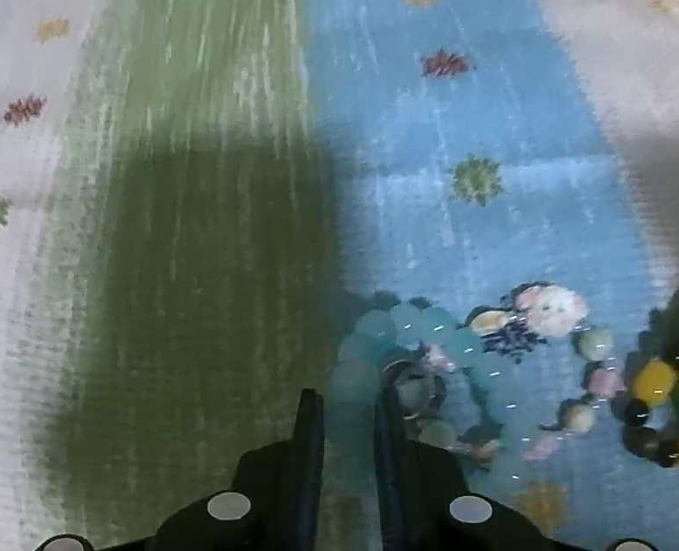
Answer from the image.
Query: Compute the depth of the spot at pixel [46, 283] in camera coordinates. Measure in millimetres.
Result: 167 mm
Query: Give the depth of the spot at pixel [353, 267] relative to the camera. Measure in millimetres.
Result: 174 mm
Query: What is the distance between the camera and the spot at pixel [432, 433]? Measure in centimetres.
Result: 15 cm
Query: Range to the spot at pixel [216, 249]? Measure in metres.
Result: 0.18 m
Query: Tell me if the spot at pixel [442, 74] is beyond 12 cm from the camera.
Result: Yes
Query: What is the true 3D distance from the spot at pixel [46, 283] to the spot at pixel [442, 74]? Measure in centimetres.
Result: 17 cm
